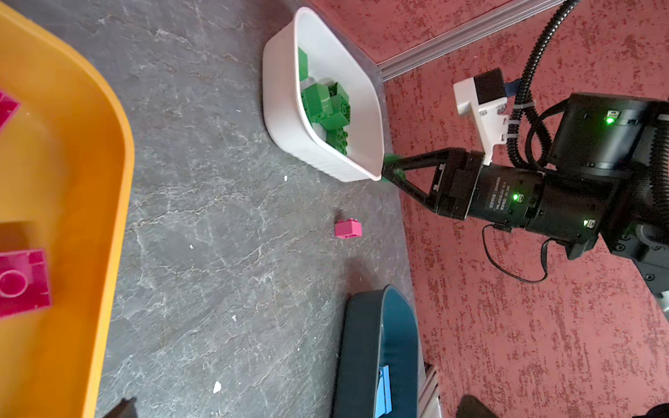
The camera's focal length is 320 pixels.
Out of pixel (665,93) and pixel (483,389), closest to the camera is pixel (665,93).
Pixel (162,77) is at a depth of 28.1 centimetres.
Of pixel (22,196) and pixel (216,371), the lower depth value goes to pixel (22,196).
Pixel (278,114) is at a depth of 37.6 centimetres.
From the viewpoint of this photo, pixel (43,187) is 18.4 centimetres away.
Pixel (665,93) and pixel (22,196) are 92.7 centimetres apart.
